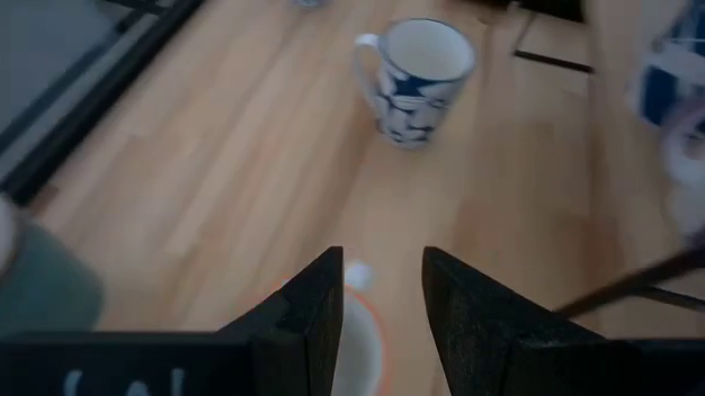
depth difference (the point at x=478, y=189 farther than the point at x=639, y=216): 0.180 metres
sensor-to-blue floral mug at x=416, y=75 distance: 0.307 metres
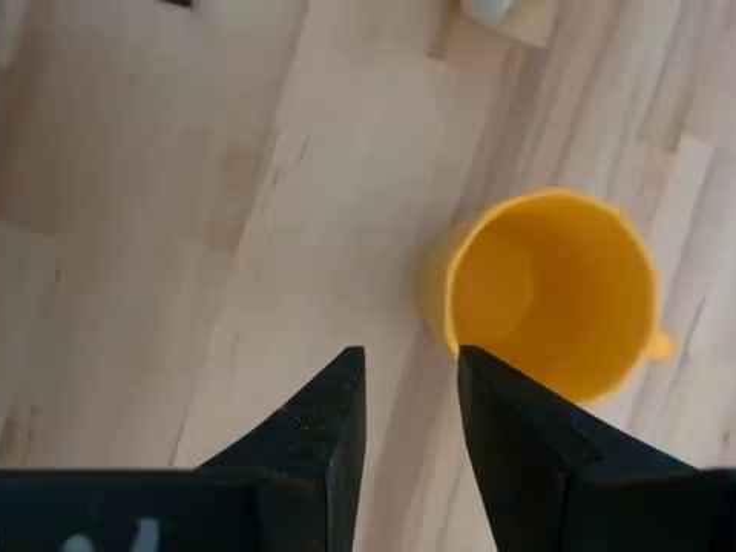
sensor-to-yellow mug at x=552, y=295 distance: 0.271 metres
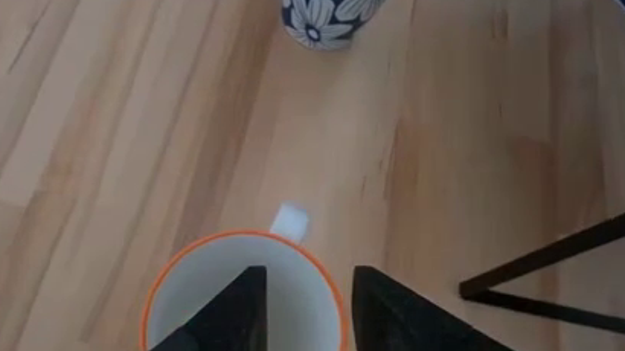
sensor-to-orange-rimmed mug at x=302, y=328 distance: 0.211 metres
